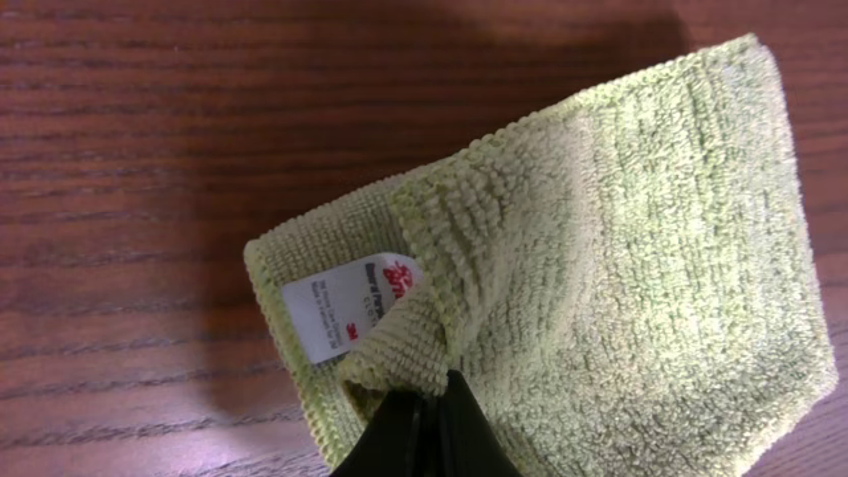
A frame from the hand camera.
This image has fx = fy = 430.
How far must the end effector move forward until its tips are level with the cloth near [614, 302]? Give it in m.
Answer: I'd say 0.028 metres.
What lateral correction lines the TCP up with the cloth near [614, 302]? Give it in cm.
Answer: 5.2 centimetres to the right, roughly.
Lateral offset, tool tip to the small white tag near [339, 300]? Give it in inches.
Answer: About 0.7 inches to the left.
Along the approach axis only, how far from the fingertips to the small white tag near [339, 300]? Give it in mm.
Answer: About 11 millimetres.
